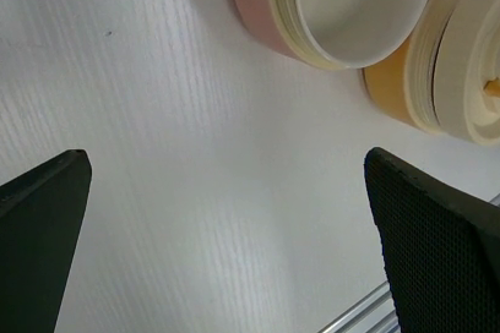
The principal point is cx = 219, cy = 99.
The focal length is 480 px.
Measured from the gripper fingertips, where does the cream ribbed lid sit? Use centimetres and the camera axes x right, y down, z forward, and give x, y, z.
(16.6, -5.0, 14.4)
